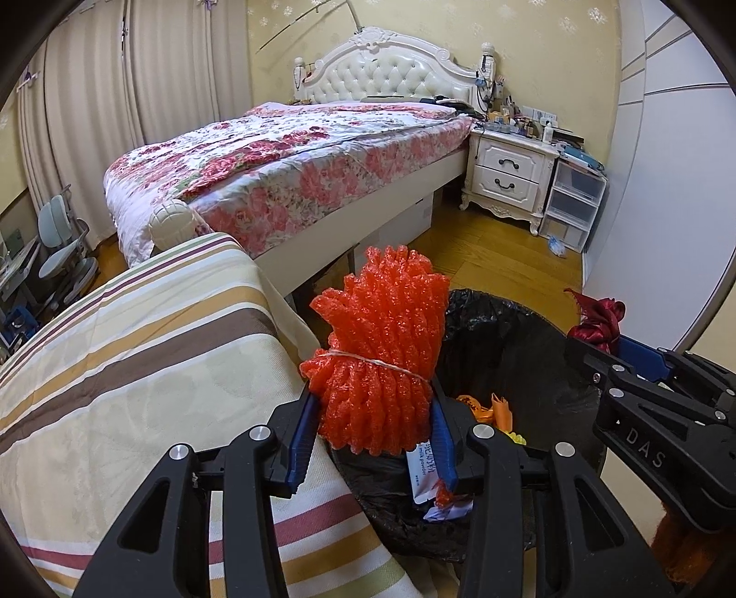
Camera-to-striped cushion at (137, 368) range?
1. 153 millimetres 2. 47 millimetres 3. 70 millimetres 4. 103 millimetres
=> 1. 153 millimetres
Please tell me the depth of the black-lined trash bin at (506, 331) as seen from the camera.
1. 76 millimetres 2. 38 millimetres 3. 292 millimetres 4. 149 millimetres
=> 3. 292 millimetres
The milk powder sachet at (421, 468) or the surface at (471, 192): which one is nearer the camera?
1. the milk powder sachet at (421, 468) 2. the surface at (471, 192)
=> 1. the milk powder sachet at (421, 468)
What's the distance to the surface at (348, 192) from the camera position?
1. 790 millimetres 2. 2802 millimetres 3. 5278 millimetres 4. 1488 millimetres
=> 1. 790 millimetres
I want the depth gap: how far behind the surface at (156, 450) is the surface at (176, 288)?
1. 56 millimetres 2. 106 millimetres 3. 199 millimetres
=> 2. 106 millimetres
